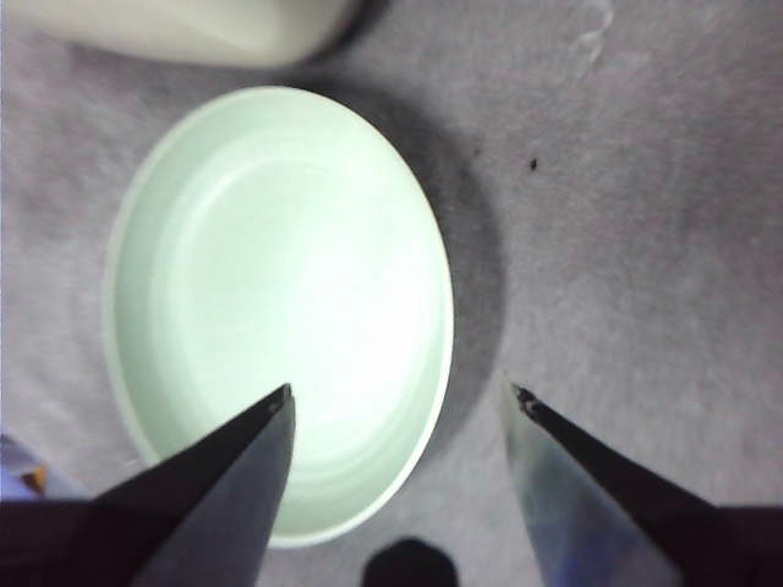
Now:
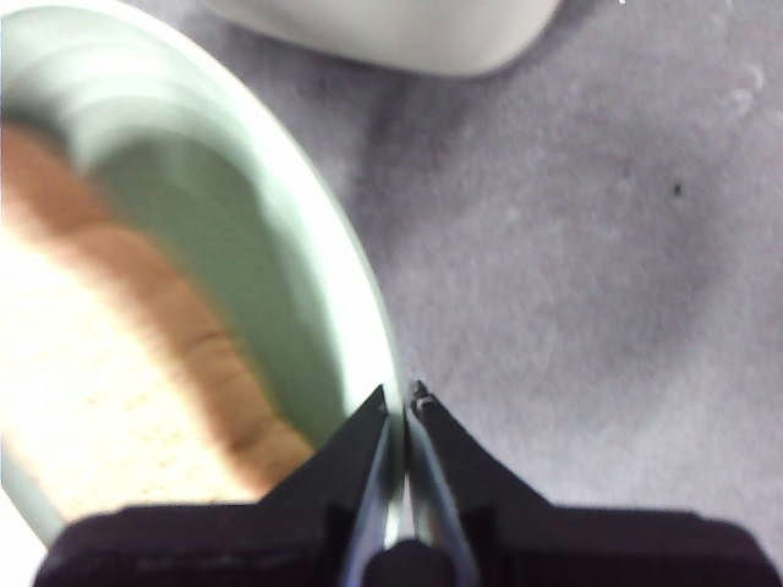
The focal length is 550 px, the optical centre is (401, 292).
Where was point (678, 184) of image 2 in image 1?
[534, 157]
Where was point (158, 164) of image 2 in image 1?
out of view
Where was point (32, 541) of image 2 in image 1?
out of view
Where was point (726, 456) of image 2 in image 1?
hidden
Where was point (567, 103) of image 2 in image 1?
[406, 76]
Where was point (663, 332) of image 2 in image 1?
[538, 331]
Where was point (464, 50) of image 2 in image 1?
[265, 39]
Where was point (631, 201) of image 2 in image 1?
[487, 183]
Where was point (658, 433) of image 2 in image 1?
hidden
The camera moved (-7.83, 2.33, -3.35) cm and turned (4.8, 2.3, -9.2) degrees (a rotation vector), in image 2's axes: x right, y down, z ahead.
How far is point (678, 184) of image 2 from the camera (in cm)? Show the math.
In image 1: (534, 157)
Lens distortion: small
Corrected for the turn = (534, 157) rotated by (-4.8, -2.3, 9.2) degrees = (525, 226)
Parallax in x = 525 − 678 = -153 px
Pixels from centre = 525 − 401 = 124 px
Depth = (focal length × move right − pixels from centre × move ahead) / parallax = (550 × (-7.83) − 124 × (-3.35)) / (-153) = (-4306.5 − (-415.4)) / (-153) = -3891.1 / (-153) = 25.4 cm
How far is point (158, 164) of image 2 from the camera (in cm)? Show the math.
In image 1: out of view, so can't triangulate
Depth by eye ≈ 17.2 cm
